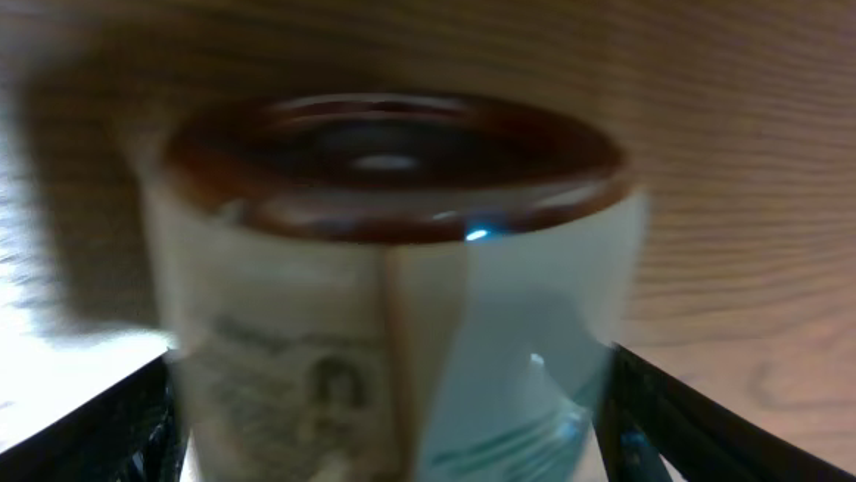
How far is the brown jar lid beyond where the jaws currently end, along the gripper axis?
3.7 centimetres
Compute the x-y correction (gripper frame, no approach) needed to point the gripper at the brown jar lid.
0.9 centimetres to the right, 3.6 centimetres up
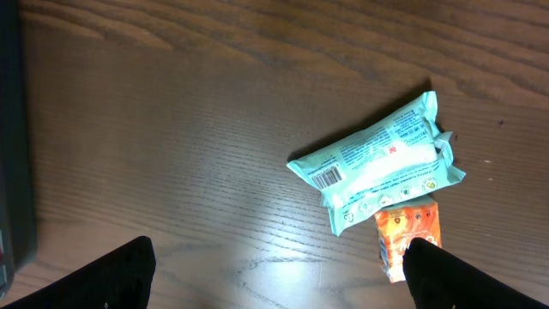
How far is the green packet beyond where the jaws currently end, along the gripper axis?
13.1 centimetres
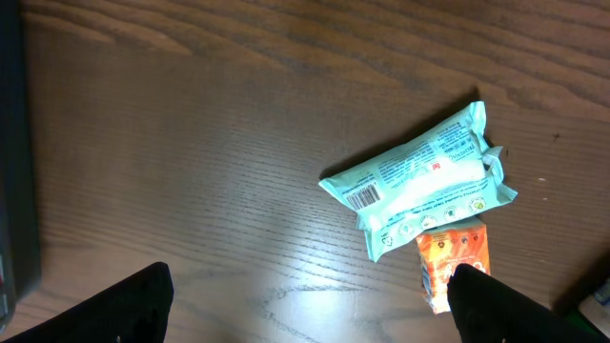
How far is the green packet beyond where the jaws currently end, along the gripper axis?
13.1 centimetres
